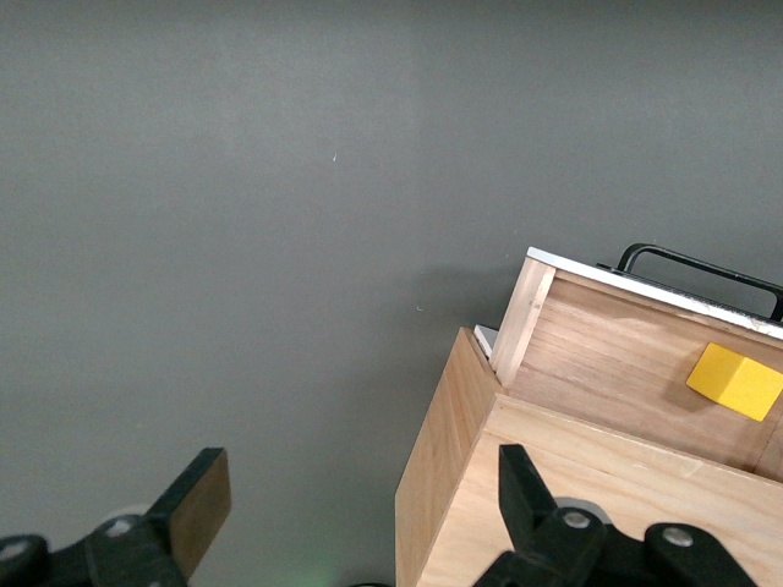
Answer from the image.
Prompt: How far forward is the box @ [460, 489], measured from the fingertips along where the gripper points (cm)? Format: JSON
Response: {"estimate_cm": 23.1}

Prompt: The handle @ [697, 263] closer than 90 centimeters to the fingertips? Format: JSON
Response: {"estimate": true}

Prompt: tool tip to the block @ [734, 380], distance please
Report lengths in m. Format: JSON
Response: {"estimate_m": 0.407}

